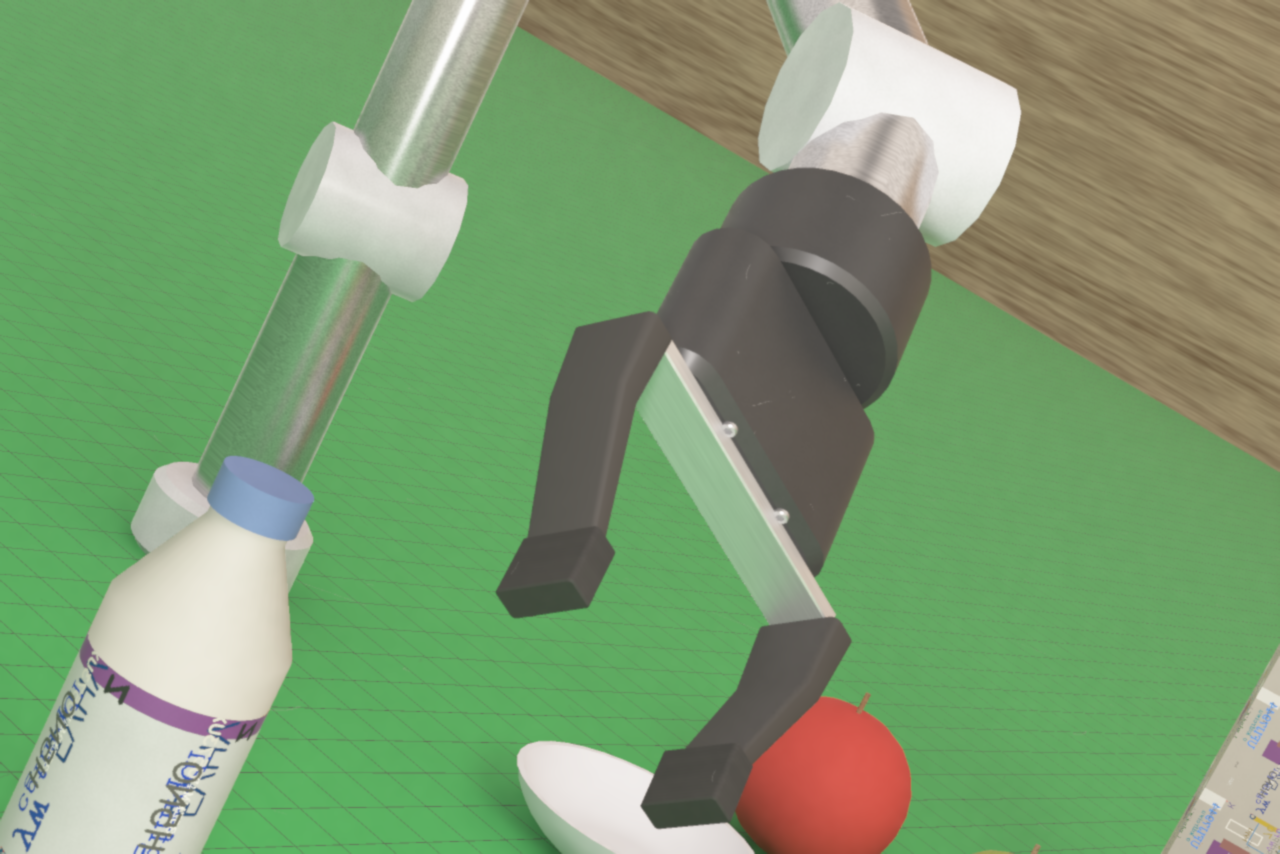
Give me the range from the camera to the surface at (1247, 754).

That's 3.8 feet.

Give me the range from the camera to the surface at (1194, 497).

That's 9.9 feet.

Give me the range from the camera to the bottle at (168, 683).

That's 2.6 feet.

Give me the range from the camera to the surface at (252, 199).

That's 6.9 feet.

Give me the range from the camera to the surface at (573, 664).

That's 4.5 feet.

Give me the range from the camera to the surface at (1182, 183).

That's 12.3 feet.

